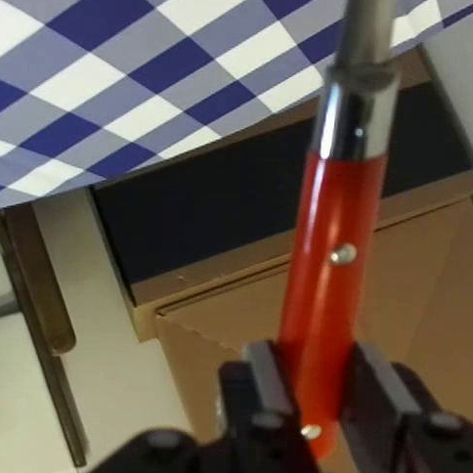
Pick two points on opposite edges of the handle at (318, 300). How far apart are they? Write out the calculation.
Real size ≈ 1.5 cm
Edges: (285, 295), (358, 307)
Size in the image = √((358 - 285)² + (307 - 295)²) = 74 px
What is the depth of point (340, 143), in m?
0.127
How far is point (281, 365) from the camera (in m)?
0.155
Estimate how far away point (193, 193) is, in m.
1.049
